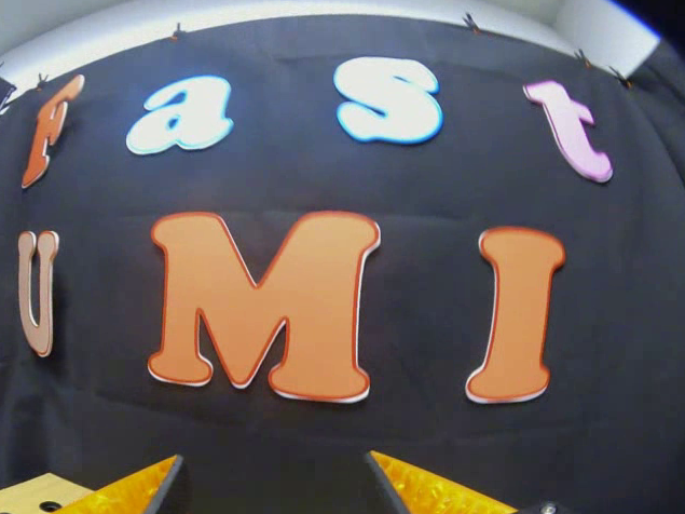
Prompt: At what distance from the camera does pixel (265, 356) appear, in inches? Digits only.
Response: 19.0

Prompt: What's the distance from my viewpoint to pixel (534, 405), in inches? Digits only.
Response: 19.4

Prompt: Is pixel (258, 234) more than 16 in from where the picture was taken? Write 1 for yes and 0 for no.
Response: 1

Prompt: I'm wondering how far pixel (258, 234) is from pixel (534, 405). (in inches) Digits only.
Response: 22.8

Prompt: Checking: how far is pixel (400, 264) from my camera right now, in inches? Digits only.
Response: 20.5

